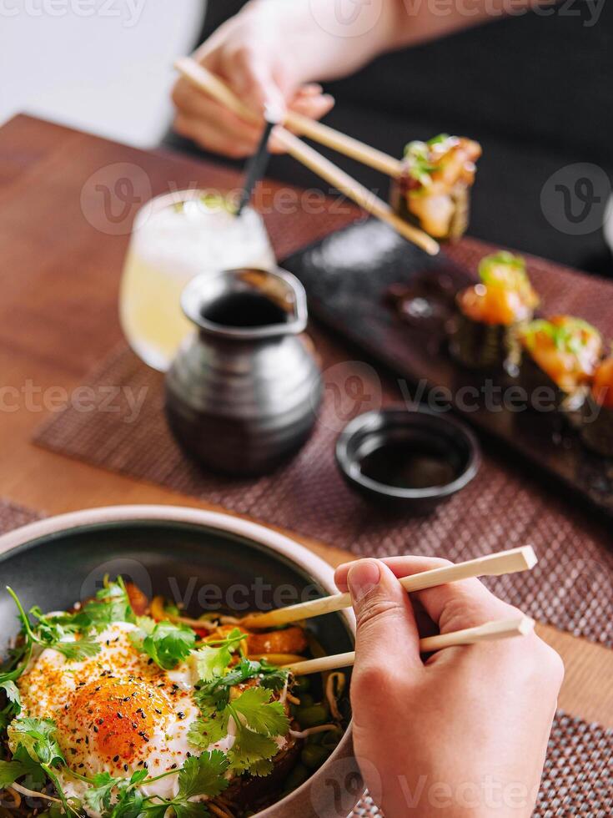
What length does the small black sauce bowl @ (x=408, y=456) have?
My estimate is 0.090 m.
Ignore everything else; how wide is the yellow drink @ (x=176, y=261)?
Close to 0.096 m.
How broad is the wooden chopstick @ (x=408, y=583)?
Looks like 0.006 m.
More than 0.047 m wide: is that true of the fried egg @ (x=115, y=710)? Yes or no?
Yes.
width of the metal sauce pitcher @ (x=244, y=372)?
Close to 0.090 m.
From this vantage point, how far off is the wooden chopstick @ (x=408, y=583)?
The wooden chopstick @ (x=408, y=583) sits about 0.640 m away.
